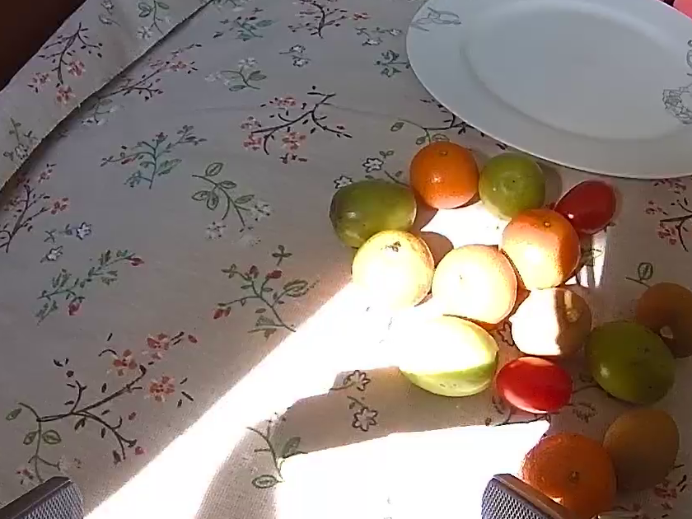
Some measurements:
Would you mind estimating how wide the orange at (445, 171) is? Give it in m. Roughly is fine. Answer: 0.03 metres
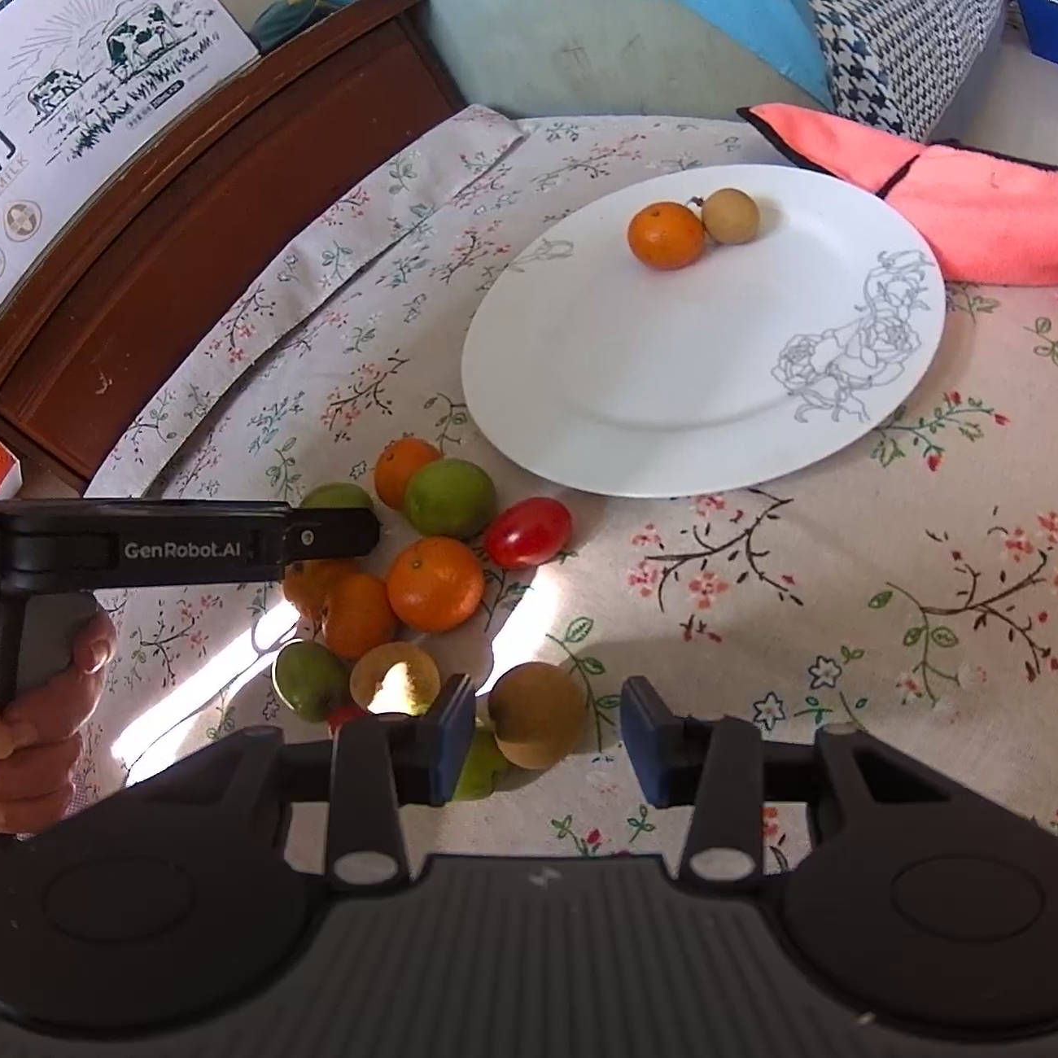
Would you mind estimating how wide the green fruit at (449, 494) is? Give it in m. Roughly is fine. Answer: 0.03 metres
